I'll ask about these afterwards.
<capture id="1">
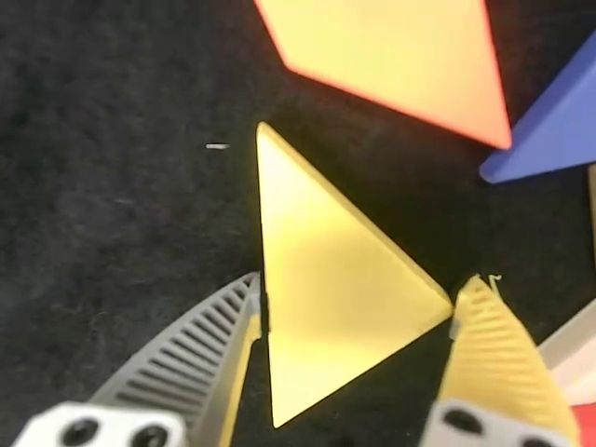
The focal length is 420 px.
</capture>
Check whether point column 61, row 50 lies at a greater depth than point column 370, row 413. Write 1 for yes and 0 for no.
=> 0
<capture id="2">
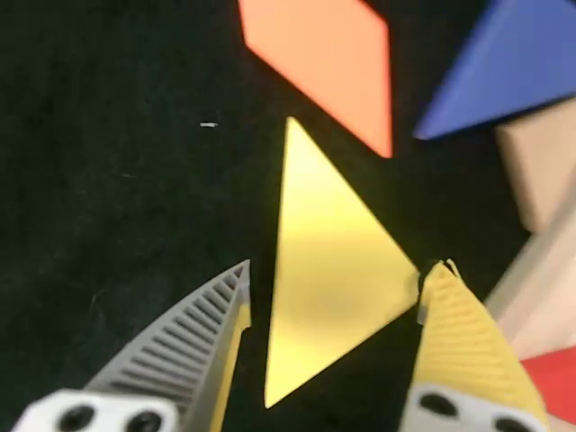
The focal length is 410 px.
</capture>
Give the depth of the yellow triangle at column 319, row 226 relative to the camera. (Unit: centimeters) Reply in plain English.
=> That's 12.2 centimeters.
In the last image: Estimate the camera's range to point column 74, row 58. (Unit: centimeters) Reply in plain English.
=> Somewhere near 10.8 centimeters.
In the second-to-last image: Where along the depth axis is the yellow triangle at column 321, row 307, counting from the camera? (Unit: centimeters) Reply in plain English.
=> The depth is 10.9 centimeters.
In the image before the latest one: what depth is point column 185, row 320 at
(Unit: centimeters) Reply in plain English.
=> It's 10.0 centimeters away.
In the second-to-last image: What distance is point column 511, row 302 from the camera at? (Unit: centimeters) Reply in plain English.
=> Estimated at 11.4 centimeters.
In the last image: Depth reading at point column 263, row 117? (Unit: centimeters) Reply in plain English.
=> Around 11.4 centimeters.
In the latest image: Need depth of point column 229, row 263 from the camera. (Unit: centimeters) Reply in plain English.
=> I'd estimate 12.8 centimeters.
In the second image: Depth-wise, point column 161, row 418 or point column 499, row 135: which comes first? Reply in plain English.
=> Pretty sure it's point column 161, row 418.
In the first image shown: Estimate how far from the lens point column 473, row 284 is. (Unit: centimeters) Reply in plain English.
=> Estimated at 10.9 centimeters.
